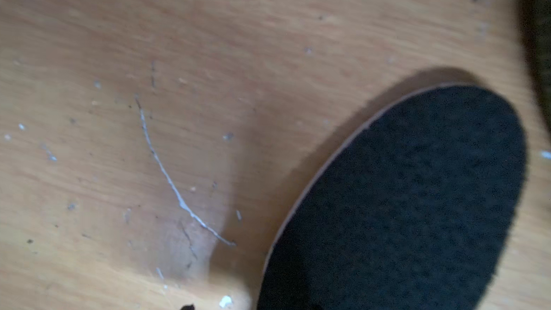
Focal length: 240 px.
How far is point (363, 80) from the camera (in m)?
0.083
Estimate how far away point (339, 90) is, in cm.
8.5
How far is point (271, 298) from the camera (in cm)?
10.3
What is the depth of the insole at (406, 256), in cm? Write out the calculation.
Physical size: about 8.2 cm
Edges: (292, 216), (487, 285)
Apparent size = sqrt((487 - 292)^2 + (285 - 216)^2) = 207 px
Distance from the camera = focal length * physical size / apparent size = 240 * 8.2 / 207 = 9.5 cm
